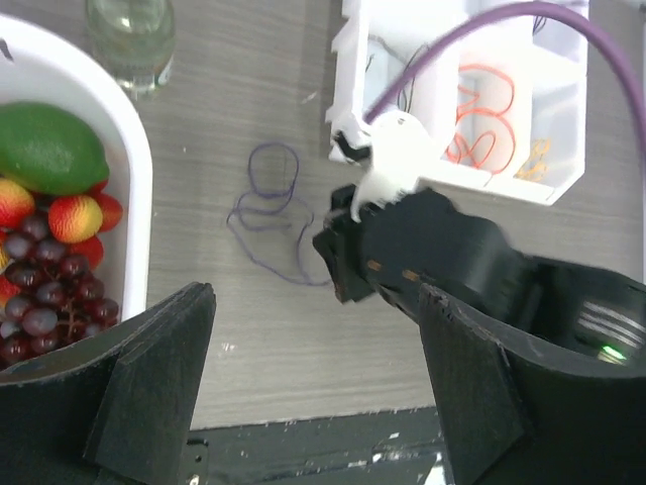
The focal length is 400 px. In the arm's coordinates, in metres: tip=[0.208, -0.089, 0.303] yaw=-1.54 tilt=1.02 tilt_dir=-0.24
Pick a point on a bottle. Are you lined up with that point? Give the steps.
Bottle: pixel (131, 32)
Spot straight below the gripper: (209, 284)
Offset right in the picture ≈ -0.076 m
Offset up in the picture ≈ 0.185 m
Picture right, in the arm's axes = (cos(yaw), sin(yaw)) = (cos(-1.54), sin(-1.54)) = (0.031, -1.000)
Picture up, in the arm's axes = (-sin(yaw), cos(yaw)) = (1.000, 0.031)
Move = offset right * picture right + offset up * picture up = -0.076 * (0.031, -1.000) + 0.185 * (1.000, 0.031) = (0.183, 0.082) m
New position = tip + move = (0.208, -0.089) + (0.183, 0.082) = (0.391, -0.007) m
Distance to move = sqrt(0.183^2 + 0.082^2) = 0.201 m
Lined up (within 0.02 m)? 0.201 >= 0.02, so no
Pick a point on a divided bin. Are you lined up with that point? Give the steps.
Divided bin: pixel (521, 152)
Spot straight below the gripper: (209, 284)
Offset right in the picture ≈ 0.363 m
Offset up in the picture ≈ 0.163 m
Picture right, in the arm's axes = (cos(yaw), sin(yaw)) = (cos(-1.54), sin(-1.54)) = (0.031, -1.000)
Picture up, in the arm's axes = (-sin(yaw), cos(yaw)) = (1.000, 0.031)
Move = offset right * picture right + offset up * picture up = 0.363 * (0.031, -1.000) + 0.163 * (1.000, 0.031) = (0.174, -0.358) m
New position = tip + move = (0.208, -0.089) + (0.174, -0.358) = (0.382, -0.447) m
Distance to move = sqrt(0.174^2 + (-0.358)^2) = 0.398 m
Lined up (within 0.02 m)? 0.398 >= 0.02, so no
